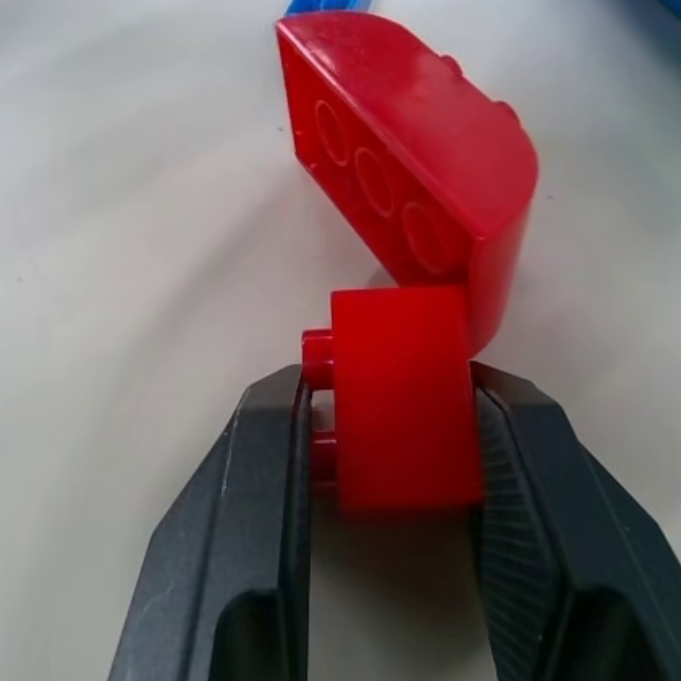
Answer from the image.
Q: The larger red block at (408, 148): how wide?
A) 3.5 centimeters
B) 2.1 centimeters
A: A
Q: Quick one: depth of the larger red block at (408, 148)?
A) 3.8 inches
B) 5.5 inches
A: A
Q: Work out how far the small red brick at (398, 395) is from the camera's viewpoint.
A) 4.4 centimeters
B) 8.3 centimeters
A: B
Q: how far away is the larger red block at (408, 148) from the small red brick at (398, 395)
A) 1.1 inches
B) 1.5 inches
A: B
